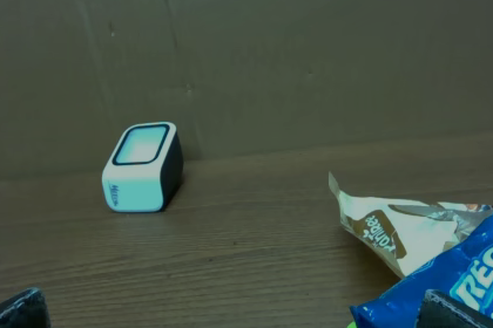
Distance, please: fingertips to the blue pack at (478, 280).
around 18.9 centimetres

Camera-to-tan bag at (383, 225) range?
around 33.5 centimetres

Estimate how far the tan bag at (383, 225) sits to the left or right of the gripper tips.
right 13.3 centimetres

